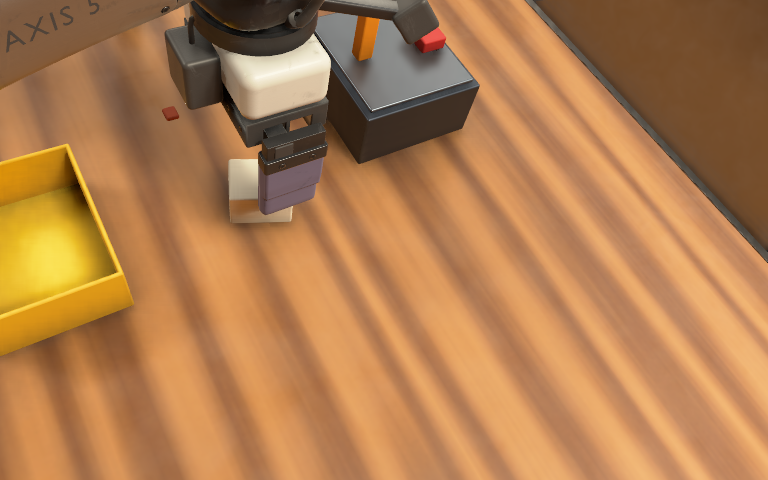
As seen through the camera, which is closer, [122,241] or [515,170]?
[122,241]

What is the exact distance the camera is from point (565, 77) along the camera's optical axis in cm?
63.5

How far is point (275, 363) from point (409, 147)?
0.23 m

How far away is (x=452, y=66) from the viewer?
1.726ft

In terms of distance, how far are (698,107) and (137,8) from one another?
1431 millimetres

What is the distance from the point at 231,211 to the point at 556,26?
1.47m

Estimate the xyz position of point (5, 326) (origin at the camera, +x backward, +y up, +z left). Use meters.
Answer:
(-0.374, -0.051, 0.224)

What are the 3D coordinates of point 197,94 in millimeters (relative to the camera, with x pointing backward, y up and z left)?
(-358, 83, 106)

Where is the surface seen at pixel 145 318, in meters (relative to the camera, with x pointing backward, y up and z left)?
(-0.427, -0.053, 0.162)

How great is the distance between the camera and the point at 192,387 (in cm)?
40.8

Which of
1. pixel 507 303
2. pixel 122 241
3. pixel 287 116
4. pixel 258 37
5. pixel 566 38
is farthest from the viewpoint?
pixel 566 38

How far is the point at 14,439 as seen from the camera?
0.37 metres

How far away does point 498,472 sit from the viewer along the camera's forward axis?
41.4 cm

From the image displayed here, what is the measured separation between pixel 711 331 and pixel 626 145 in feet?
0.63

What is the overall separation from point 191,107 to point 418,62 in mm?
222

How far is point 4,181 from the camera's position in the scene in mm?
431

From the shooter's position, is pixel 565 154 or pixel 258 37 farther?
pixel 565 154

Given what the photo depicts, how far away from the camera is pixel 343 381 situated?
0.43m

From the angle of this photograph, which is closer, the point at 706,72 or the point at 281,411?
the point at 281,411

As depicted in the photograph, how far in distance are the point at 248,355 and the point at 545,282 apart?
0.24 meters

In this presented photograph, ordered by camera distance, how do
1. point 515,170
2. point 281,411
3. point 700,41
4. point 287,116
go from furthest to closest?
1. point 700,41
2. point 515,170
3. point 281,411
4. point 287,116

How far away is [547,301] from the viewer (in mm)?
490

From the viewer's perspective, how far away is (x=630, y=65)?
1.54 metres
